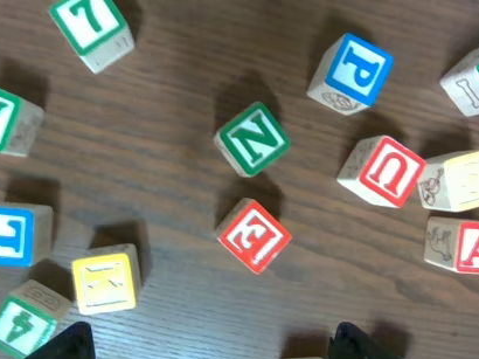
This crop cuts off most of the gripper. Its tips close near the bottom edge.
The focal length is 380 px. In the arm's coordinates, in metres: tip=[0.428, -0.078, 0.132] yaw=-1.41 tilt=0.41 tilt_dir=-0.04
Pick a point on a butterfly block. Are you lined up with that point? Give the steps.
Butterfly block: at (465, 243)
Where the gripper would land: (188, 253)
Offset right in the picture: about 0.155 m
Offset up in the picture: about 0.011 m
Picture right, in the arm's axes = (cos(yaw), sin(yaw)) = (cos(-1.41), sin(-1.41)) = (0.160, -0.987)
Picture up, in the arm's axes = (-sin(yaw), cos(yaw)) = (0.987, 0.160)
Move = offset right * picture right + offset up * picture up = 0.155 * (0.160, -0.987) + 0.011 * (0.987, 0.160) = (0.036, -0.151) m
Target = tip + move = (0.428, -0.078) + (0.036, -0.151) = (0.464, -0.229) m
Distance to move = sqrt(0.036^2 + (-0.151)^2) = 0.155 m
Lined up (within 0.02 m)? 0.155 >= 0.02, so no
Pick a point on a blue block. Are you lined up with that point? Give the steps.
Blue block: at (361, 64)
Where the gripper would land: (188, 253)
Offset right in the picture: about 0.090 m
Offset up in the picture: about 0.107 m
Picture right, in the arm's axes = (cos(yaw), sin(yaw)) = (cos(-1.41), sin(-1.41)) = (0.160, -0.987)
Picture up, in the arm's axes = (-sin(yaw), cos(yaw)) = (0.987, 0.160)
Move = offset right * picture right + offset up * picture up = 0.090 * (0.160, -0.987) + 0.107 * (0.987, 0.160) = (0.120, -0.072) m
Target = tip + move = (0.428, -0.078) + (0.120, -0.072) = (0.548, -0.150) m
Distance to move = sqrt(0.120^2 + (-0.072)^2) = 0.140 m
Lined up (within 0.02 m)? 0.140 >= 0.02, so no
